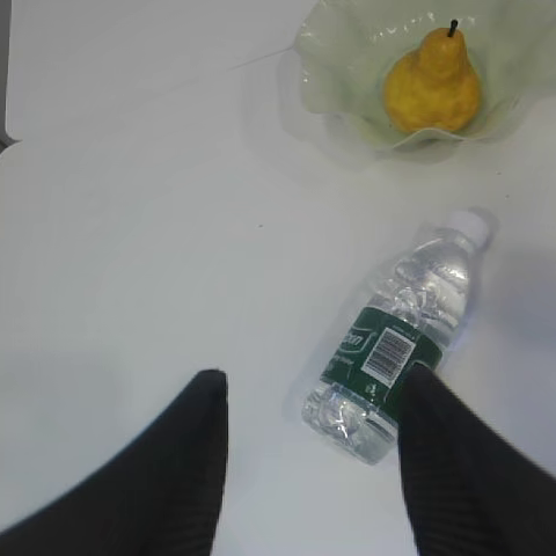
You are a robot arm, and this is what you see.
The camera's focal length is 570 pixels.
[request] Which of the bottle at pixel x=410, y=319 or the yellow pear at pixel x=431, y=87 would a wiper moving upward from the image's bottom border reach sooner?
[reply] the bottle
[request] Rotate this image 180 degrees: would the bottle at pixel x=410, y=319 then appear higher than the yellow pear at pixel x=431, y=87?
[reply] yes
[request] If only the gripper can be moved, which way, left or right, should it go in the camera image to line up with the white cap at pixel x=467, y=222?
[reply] right
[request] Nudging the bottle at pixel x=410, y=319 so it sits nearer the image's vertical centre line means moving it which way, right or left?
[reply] left
